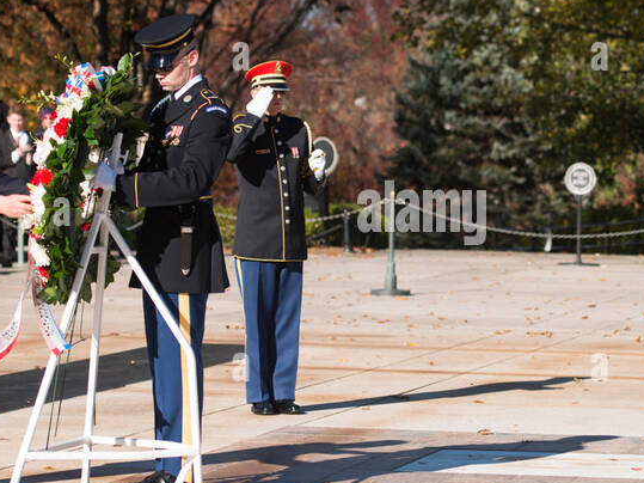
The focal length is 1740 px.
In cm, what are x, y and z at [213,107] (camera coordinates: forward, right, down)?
(808, -50, -62)

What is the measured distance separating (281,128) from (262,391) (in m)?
1.69

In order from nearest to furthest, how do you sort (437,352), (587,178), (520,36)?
1. (437,352)
2. (587,178)
3. (520,36)

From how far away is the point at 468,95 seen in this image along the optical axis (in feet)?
134

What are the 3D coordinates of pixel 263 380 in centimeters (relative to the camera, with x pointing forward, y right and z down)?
(1086, -36, 87)

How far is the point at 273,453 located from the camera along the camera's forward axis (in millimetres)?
9443

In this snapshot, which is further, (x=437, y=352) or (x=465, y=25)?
(x=465, y=25)

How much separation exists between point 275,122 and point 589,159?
104ft

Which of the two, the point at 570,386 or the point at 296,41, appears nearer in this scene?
the point at 570,386

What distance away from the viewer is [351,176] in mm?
50852

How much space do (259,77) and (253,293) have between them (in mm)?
1445

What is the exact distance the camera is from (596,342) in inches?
592

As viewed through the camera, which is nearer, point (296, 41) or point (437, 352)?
point (437, 352)

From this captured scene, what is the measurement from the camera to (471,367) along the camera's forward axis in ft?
43.5

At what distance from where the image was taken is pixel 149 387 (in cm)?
1202

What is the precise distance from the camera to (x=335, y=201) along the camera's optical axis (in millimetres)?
42761

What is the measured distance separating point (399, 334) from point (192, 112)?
26.0ft

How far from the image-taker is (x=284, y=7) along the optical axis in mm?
47400

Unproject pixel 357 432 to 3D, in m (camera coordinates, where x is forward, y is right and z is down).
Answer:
(10.15, 0.21, 1.11)

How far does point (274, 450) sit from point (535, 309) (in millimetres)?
9243

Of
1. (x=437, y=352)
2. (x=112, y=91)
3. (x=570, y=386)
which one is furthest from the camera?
(x=437, y=352)

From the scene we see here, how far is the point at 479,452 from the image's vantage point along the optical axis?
9.41m

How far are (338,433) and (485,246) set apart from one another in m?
28.8
